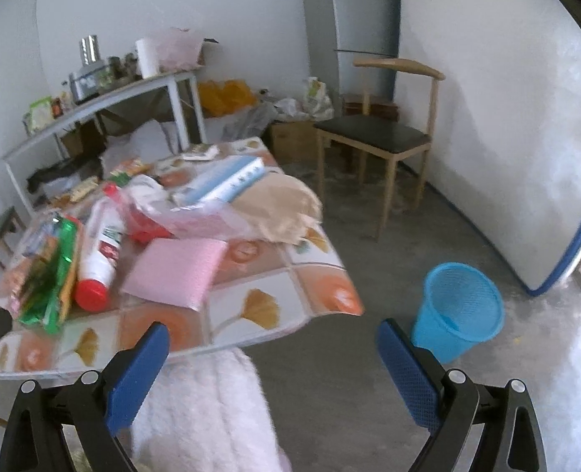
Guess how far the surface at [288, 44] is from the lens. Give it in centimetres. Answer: 173.3
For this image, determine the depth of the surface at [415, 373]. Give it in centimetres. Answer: 7.2
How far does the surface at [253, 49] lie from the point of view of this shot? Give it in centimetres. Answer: 171.0
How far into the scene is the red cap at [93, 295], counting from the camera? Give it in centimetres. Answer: 21.2
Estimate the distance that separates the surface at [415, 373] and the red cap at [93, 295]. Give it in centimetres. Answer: 29.5
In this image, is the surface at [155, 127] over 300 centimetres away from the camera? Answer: no
